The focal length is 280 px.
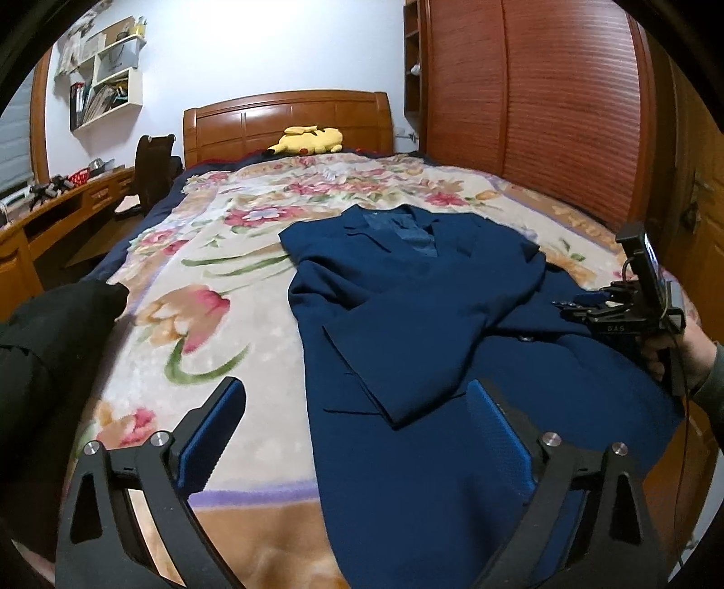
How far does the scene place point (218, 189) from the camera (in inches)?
41.29

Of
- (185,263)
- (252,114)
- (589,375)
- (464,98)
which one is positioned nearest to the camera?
(589,375)

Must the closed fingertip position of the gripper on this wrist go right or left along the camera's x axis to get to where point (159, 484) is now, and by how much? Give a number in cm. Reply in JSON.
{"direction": "left", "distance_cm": 4.8}

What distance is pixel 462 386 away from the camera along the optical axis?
0.217 meters

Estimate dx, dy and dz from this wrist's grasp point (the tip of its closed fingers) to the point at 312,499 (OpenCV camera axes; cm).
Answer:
(-2.7, 8.8, 1.2)

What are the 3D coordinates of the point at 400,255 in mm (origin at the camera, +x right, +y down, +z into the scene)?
(69, -74, 418)

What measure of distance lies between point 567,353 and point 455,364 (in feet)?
0.430

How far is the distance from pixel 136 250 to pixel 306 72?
1.692m

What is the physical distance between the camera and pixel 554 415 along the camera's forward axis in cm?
17.4

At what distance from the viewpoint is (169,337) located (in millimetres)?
277

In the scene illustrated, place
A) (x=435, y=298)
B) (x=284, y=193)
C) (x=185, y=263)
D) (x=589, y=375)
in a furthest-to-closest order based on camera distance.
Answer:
(x=284, y=193)
(x=185, y=263)
(x=435, y=298)
(x=589, y=375)

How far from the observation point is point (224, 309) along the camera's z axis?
0.322 meters

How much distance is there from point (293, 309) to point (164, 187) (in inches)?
52.19

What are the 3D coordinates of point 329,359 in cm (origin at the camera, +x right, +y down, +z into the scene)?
(-2.4, 5.1, 24.9)

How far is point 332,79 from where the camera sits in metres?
1.466

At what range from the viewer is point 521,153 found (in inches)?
36.03

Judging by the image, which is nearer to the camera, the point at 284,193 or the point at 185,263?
the point at 185,263

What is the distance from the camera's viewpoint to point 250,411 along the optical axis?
0.205m

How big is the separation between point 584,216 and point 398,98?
66.62 inches

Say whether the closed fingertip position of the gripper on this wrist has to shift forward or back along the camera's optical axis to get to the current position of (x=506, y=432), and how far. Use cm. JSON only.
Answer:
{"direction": "back", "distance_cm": 5.9}

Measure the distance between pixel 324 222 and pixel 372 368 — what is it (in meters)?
0.391

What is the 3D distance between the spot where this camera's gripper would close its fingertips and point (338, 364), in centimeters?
11.5

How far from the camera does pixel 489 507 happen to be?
0.419 feet

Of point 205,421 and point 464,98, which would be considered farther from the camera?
point 464,98

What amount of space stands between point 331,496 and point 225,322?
231mm

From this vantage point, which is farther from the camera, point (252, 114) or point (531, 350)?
point (252, 114)

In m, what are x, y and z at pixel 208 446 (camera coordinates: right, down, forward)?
(-0.047, 0.046, 0.072)
